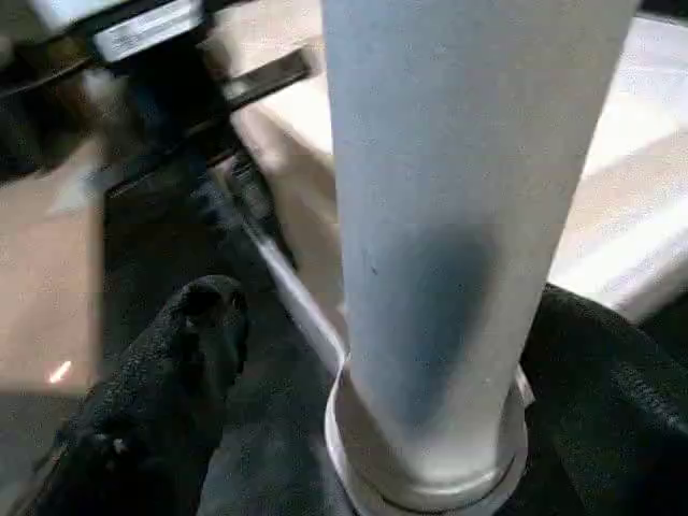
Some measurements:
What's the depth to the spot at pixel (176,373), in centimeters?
about 6.6 centimeters
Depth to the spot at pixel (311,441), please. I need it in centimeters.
about 16.4 centimeters
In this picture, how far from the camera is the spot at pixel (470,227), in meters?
about 0.062 meters
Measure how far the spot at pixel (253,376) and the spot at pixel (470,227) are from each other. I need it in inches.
about 5.9 inches
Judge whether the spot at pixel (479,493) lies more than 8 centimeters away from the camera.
yes
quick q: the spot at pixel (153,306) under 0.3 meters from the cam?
yes
